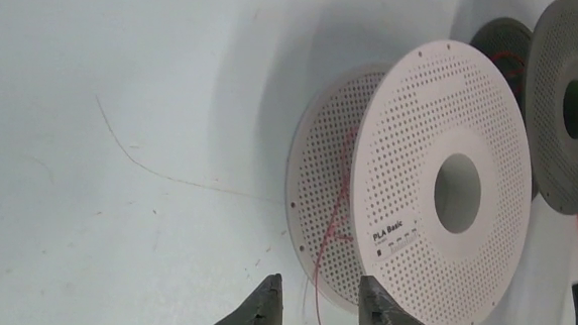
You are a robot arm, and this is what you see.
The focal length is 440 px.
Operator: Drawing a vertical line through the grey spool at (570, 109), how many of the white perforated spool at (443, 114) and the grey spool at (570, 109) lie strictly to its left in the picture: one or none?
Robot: one
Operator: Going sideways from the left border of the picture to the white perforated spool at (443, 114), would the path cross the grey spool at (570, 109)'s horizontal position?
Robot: no
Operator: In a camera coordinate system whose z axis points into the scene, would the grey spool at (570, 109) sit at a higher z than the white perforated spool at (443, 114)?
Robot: yes
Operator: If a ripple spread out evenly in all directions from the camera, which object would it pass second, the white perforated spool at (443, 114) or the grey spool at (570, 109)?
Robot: the grey spool
